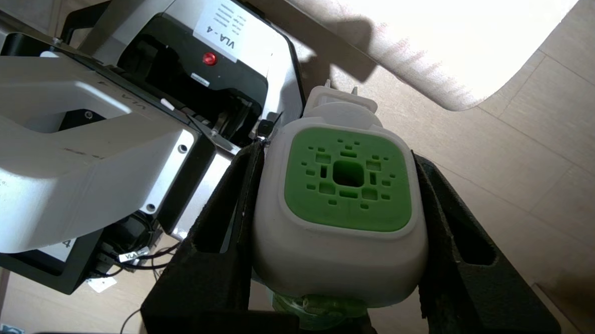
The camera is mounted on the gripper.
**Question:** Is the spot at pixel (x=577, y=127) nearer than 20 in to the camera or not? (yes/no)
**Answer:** No.

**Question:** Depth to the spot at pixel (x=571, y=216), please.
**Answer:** 40 in.

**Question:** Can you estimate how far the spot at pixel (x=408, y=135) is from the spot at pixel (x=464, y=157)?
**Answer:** 8 in.

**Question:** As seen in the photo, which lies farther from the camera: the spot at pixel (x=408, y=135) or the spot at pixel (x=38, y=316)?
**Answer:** The spot at pixel (x=38, y=316).

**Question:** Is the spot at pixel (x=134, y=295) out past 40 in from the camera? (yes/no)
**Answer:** Yes.

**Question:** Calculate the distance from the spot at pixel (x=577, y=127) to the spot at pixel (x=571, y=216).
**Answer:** 12 in.

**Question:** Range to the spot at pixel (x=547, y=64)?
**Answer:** 36 in.

